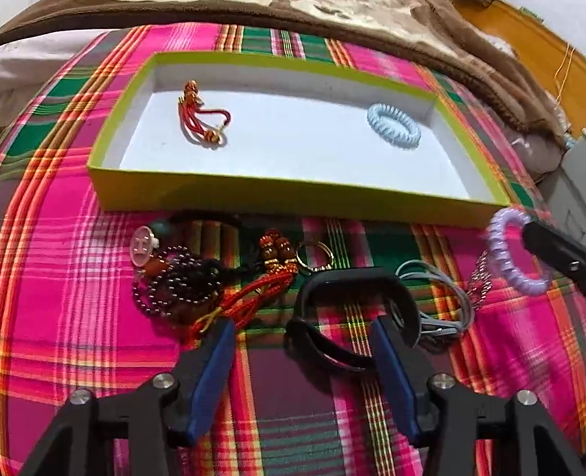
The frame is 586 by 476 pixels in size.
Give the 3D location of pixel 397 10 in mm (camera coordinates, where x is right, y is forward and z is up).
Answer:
(506, 1101, 1132)

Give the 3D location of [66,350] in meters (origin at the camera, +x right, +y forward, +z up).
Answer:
(-0.107, 0.103, -0.052)

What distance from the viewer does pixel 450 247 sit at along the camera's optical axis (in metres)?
0.19

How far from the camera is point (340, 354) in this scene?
120mm

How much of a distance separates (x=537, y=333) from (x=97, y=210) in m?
0.32

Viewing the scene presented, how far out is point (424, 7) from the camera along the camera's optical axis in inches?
43.63

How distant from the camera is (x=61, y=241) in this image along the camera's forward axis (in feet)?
0.43

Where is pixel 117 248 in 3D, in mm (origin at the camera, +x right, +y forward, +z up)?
(-92, 137, -5)

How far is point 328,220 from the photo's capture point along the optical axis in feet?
0.59

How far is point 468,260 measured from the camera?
0.19 metres

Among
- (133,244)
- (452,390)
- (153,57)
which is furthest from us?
(153,57)

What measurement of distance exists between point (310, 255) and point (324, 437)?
0.10m

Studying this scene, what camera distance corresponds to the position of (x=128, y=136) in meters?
0.17

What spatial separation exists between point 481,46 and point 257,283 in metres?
1.26

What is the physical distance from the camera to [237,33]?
0.32m

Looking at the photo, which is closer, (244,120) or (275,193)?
(275,193)

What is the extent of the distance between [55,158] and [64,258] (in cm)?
8.7

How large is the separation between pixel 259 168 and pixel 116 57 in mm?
239

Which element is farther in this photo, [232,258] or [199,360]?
[232,258]

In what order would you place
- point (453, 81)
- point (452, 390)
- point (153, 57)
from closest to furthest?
point (452, 390) → point (153, 57) → point (453, 81)

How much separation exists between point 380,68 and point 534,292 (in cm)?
33.9

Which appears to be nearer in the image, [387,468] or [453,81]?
[387,468]

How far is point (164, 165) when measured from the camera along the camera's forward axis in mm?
172
